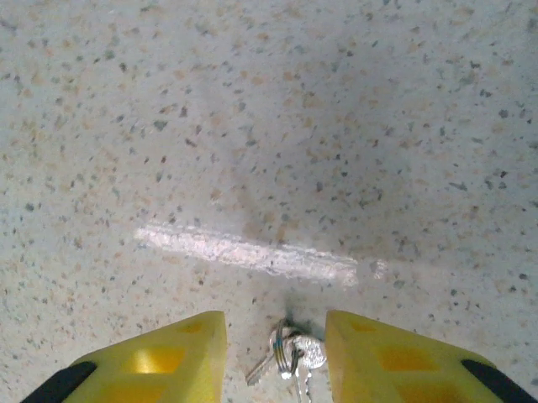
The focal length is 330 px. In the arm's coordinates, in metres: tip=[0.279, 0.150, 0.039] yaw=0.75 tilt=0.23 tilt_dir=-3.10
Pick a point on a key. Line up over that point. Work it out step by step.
Key: pixel (267, 363)
Going straight down, the gripper lands at: (288, 275)
Error right in the image ≈ -0.009 m
Error up in the image ≈ -0.043 m
Image right, in the arm's axes = (cos(yaw), sin(yaw)) = (cos(0.75), sin(0.75)) = (0.732, 0.682)
Image up, in the arm's axes = (-sin(yaw), cos(yaw)) = (-0.682, 0.732)
Move = error right · image right + error up · image up = -0.009 · (0.732, 0.682) + (-0.043) · (-0.682, 0.732) = (0.023, -0.038) m
Target = tip + move = (0.279, 0.150) + (0.023, -0.038) = (0.302, 0.112) m
Distance to move = √(0.023² + (-0.038)²) = 0.044 m
Lined up to begin with (within 0.02 m)? 0.044 ≥ 0.02, so no
